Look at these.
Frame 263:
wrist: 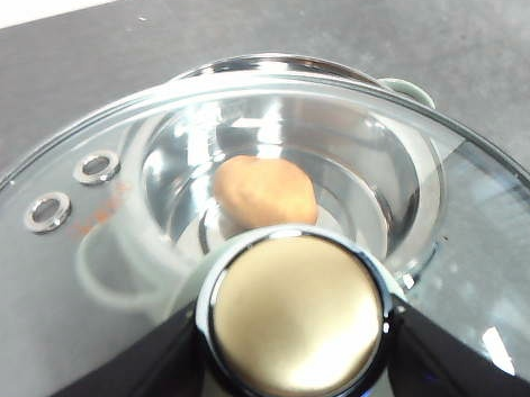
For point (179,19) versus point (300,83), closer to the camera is point (300,83).
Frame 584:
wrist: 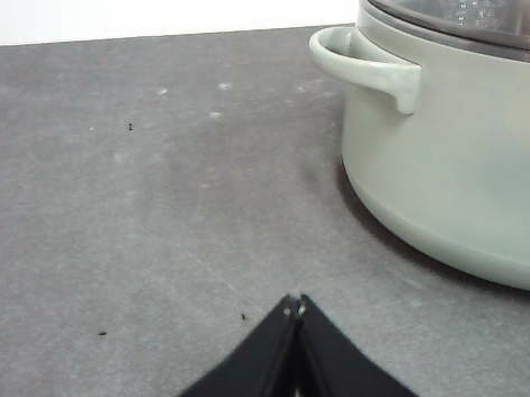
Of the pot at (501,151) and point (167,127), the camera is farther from point (167,127).
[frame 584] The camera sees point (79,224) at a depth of 35cm.
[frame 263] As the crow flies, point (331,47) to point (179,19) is 21cm.
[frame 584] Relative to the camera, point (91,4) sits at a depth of 69cm.
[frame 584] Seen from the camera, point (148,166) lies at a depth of 41cm.
